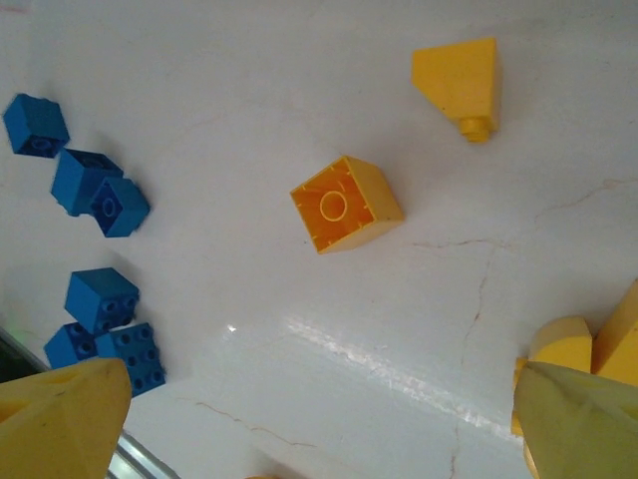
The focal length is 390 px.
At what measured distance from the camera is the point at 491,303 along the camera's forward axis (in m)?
0.177

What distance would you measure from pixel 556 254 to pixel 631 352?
48 millimetres

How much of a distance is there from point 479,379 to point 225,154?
7.58 inches

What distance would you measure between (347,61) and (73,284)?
0.247m

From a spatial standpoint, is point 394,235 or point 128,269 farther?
point 128,269

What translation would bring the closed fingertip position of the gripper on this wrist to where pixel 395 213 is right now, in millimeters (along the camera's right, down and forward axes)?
(35, -46, 88)

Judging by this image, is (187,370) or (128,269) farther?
(128,269)

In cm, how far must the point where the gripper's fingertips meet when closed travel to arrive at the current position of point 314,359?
13.5

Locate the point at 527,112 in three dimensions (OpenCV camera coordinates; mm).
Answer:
(90, -55, 167)

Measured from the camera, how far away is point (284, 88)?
0.226 metres

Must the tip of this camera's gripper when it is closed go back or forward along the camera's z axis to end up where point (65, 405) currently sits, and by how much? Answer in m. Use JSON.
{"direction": "back", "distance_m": 0.022}

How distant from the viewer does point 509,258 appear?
173 millimetres

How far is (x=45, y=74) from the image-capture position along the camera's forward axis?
350 millimetres

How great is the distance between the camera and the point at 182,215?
271 millimetres

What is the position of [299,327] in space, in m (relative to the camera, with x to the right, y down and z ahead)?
(-0.010, 0.051, 0.229)

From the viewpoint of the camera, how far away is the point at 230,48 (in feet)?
0.802

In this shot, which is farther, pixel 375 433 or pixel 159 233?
pixel 159 233

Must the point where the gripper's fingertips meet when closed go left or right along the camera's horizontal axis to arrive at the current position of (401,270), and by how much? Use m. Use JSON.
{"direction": "right", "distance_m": 0.041}

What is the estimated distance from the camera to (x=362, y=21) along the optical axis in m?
0.201

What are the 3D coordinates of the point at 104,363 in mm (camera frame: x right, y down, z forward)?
(-47, 27, 86)

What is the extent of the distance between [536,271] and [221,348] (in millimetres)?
192

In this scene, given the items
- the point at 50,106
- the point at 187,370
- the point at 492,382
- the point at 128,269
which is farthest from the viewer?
the point at 50,106

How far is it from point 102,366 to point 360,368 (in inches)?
5.89

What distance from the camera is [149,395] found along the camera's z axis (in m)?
0.299

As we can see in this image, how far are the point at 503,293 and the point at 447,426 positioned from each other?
7.1 cm

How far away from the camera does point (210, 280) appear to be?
26.1 cm

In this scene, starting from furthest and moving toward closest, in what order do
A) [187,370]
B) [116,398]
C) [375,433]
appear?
[187,370] > [375,433] > [116,398]
